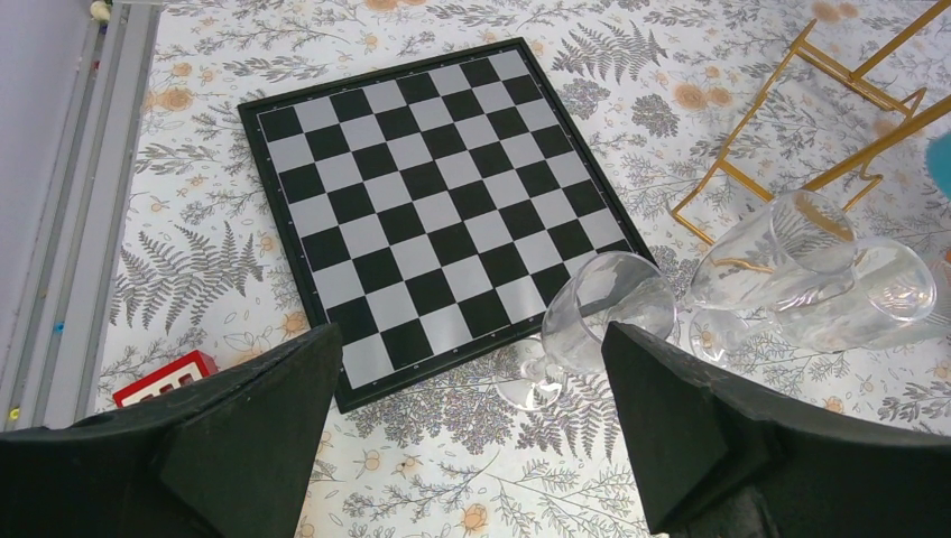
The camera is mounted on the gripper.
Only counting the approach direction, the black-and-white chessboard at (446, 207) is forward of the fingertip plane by two hundred sixty millimetres.
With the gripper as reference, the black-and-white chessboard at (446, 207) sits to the left.
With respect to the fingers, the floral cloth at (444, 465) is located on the left.
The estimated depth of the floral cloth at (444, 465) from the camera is three hundred ninety-four millimetres.
